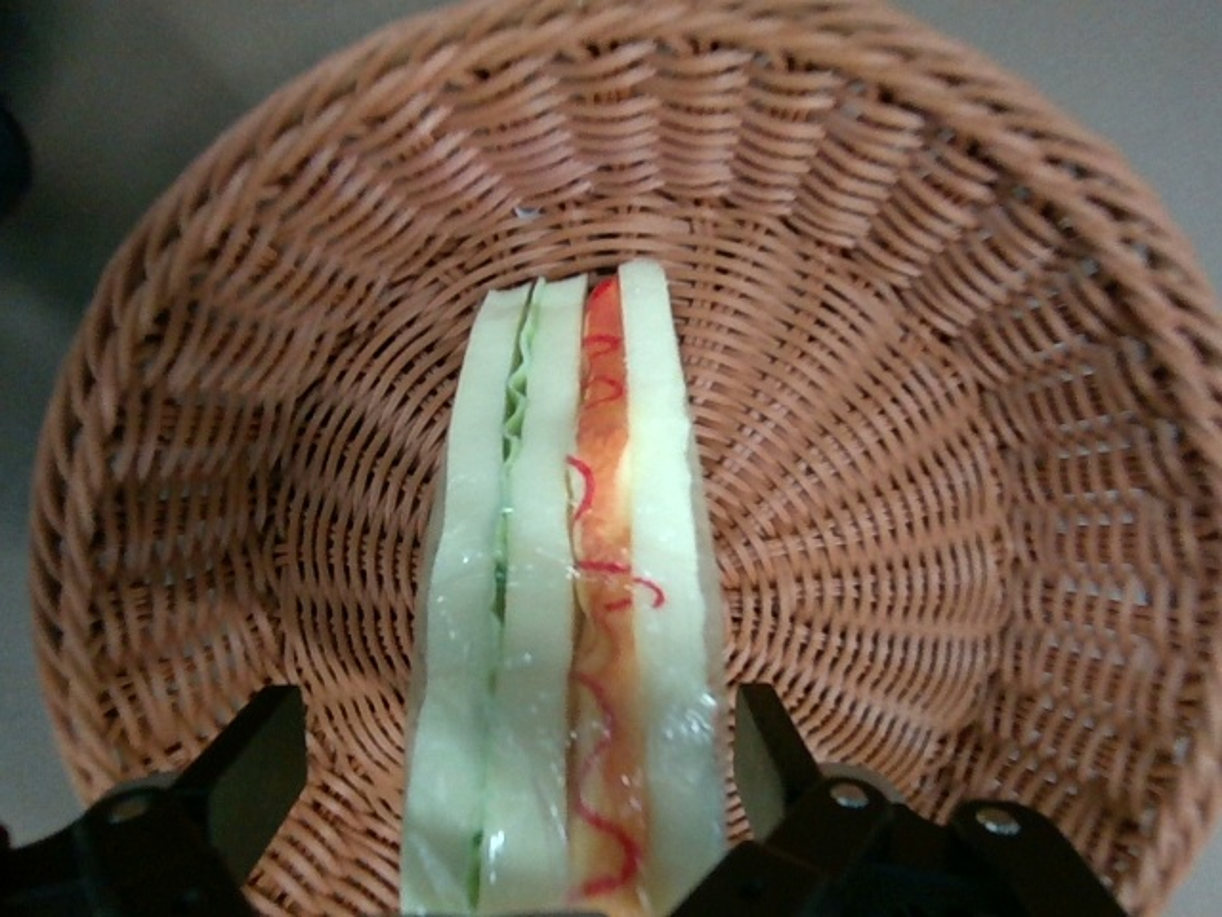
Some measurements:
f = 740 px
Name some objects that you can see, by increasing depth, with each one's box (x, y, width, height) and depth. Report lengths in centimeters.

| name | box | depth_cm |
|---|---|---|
| wrapped sandwich | [401, 262, 325, 653] | 11.9 |
| brown wicker basket | [32, 0, 1190, 915] | 20.0 |

